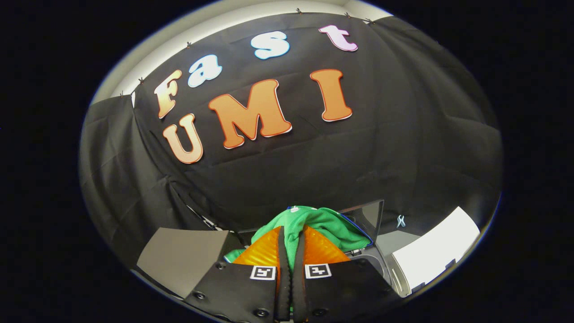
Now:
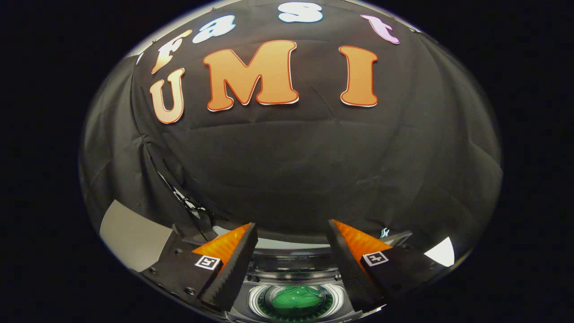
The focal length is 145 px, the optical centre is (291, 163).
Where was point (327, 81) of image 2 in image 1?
[308, 107]
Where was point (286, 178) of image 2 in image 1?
[299, 189]
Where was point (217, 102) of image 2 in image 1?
[231, 141]
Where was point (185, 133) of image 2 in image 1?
[208, 169]
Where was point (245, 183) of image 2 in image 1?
[267, 201]
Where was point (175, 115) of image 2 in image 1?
[196, 156]
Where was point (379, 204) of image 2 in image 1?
[385, 195]
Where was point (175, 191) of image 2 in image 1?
[204, 219]
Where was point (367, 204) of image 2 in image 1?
[374, 197]
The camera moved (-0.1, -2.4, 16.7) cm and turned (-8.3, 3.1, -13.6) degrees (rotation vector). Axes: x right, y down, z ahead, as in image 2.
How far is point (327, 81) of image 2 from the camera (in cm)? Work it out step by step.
In image 1: (308, 107)
Lens distortion: too large to triangulate
Estimated depth: about 44.7 cm
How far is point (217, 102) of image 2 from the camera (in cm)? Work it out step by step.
In image 1: (231, 141)
Lens distortion: too large to triangulate
Estimated depth: about 48.8 cm
